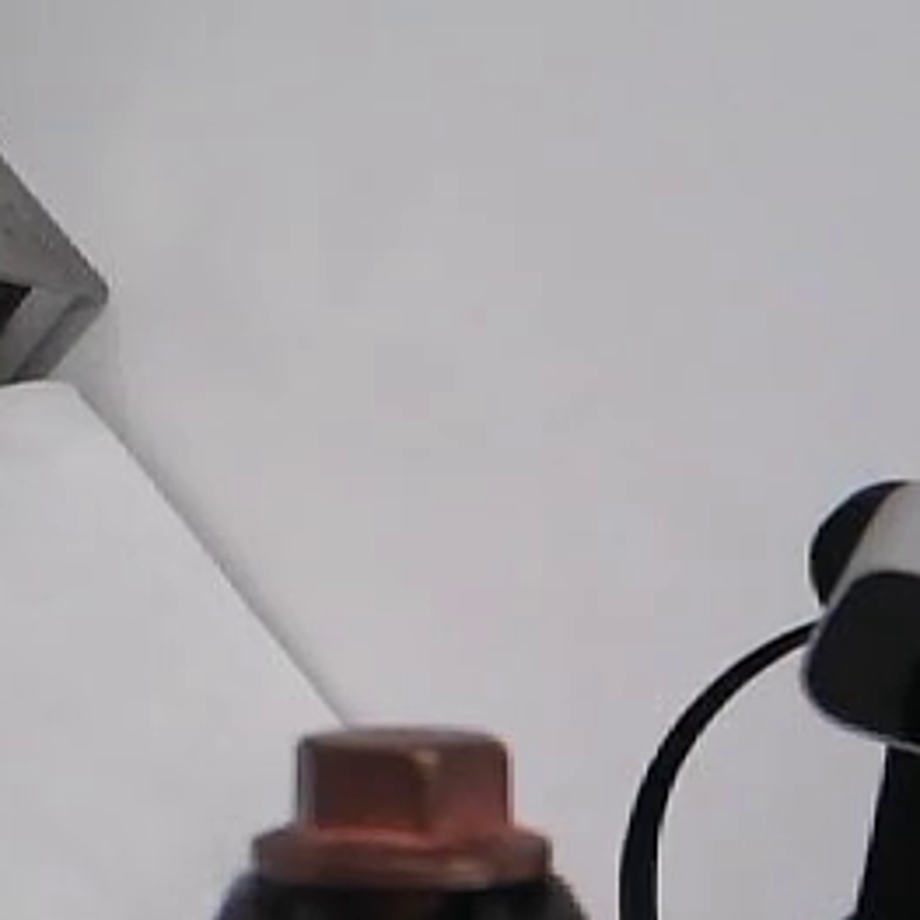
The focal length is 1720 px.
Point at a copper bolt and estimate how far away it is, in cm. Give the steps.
Pixel: (407, 806)
Opposite edges: (402, 729), (402, 890)
Size in the image = 890 − 729 = 161 px
True size ≈ 1.1 cm
Distance = focal length × true size ÷ size in the image = 1720 × 1.1 ÷ 161 = 11.8 cm
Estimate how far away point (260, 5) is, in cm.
93.2
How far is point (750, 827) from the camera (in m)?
0.825
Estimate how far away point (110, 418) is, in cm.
99.5
